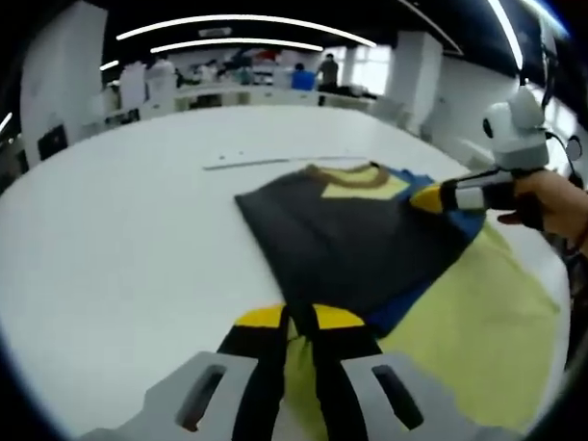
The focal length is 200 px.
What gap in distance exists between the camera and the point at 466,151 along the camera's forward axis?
151.0cm

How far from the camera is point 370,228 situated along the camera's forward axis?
0.610 ft

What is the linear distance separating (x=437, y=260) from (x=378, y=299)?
0.088 metres

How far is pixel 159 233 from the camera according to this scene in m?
0.161

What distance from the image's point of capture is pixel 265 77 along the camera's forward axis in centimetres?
432.9

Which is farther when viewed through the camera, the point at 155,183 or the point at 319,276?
the point at 155,183

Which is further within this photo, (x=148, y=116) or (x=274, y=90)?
(x=274, y=90)

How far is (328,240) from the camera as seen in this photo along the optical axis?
168 mm

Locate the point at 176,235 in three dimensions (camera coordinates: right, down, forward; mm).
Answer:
(-105, 13, 162)

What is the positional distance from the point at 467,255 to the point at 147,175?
0.436 m

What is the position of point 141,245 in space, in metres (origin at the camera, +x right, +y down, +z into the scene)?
(-0.138, 0.022, 0.147)

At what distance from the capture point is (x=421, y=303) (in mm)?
126

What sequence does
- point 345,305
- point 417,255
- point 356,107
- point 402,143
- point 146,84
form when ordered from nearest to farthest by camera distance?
point 345,305 < point 417,255 < point 402,143 < point 146,84 < point 356,107

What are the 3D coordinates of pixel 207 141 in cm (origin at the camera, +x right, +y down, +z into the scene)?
(-17.3, -15.8, 36.1)

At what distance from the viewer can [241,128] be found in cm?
43.9

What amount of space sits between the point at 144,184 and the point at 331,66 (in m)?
4.866

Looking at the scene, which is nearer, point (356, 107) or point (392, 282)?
point (392, 282)

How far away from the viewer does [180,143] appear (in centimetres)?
34.8

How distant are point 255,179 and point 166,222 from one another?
121 mm

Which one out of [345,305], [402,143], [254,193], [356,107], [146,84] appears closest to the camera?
[345,305]

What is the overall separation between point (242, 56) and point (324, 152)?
6.037 metres

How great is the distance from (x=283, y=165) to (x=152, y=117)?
6.551 ft

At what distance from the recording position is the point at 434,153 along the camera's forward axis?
0.519m
